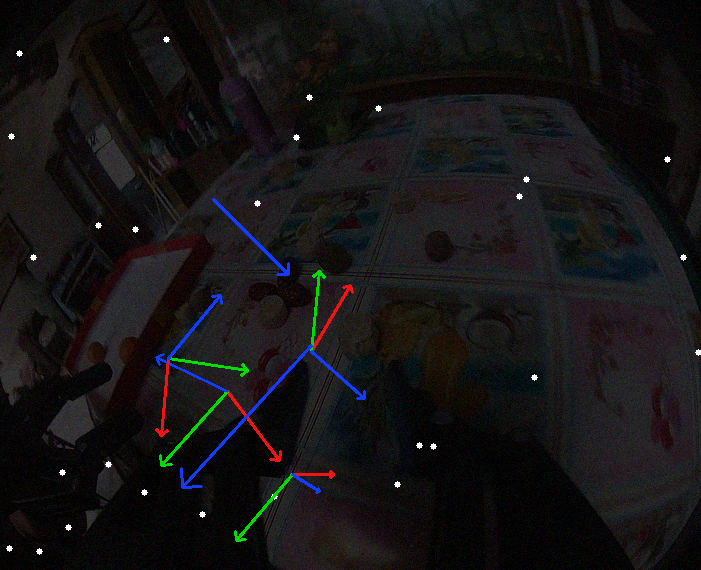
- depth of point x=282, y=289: 218 mm.
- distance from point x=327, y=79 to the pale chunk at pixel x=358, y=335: 1433 mm.
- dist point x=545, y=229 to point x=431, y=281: 121 mm.
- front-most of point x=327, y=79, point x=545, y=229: Point x=545, y=229.
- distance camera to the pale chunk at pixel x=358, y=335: 164 mm.
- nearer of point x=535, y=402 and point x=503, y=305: Point x=535, y=402.
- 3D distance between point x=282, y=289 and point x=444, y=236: 135 mm.
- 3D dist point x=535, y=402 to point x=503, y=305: 70 mm.
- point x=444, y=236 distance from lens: 191 mm.
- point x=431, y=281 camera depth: 193 mm.
